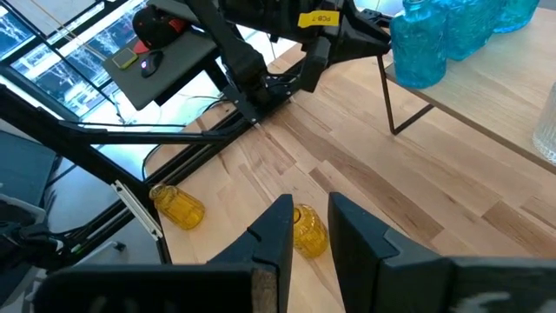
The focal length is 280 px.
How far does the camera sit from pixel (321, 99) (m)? It's roughly 0.660 metres from the lens.
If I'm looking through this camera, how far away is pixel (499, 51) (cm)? Maybe 35.7 centimetres.
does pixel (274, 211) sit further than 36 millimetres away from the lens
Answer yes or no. yes
